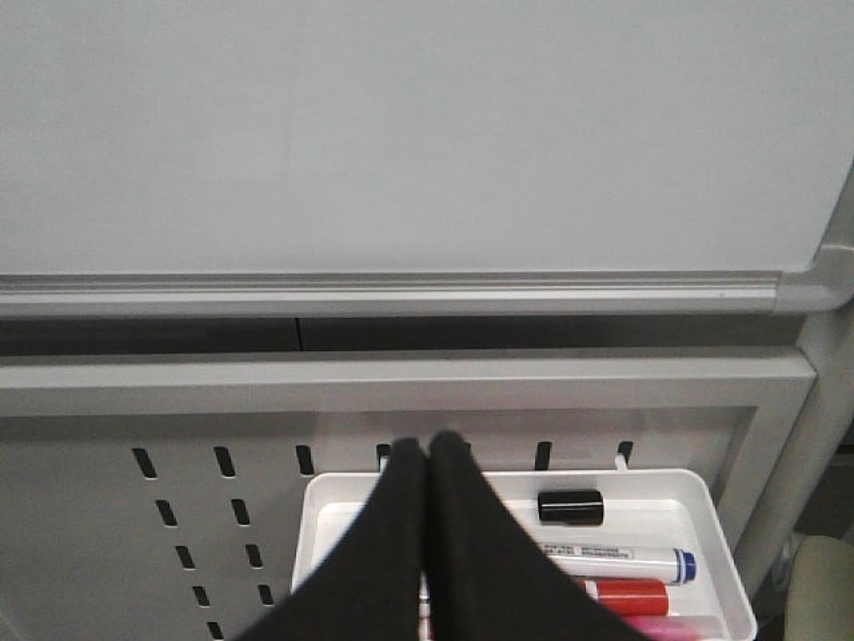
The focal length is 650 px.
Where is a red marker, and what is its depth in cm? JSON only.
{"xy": [629, 596], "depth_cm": 34.4}
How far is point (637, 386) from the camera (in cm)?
33.4
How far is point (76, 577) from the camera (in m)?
0.439
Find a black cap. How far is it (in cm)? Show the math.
Pixel: (570, 506)
Edge pixels: (570, 489), (570, 525)
Apparent size = 525 - 489 = 36 px
Actual size ≈ 2.0 cm
Distance = focal length × actual size / apparent size = 650 × 2.0 / 36 = 36.1 cm
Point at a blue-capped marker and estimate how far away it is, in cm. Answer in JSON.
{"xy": [629, 558], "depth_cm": 36.1}
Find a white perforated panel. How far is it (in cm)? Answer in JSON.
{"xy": [107, 534], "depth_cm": 41.2}
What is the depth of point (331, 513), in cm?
38.6
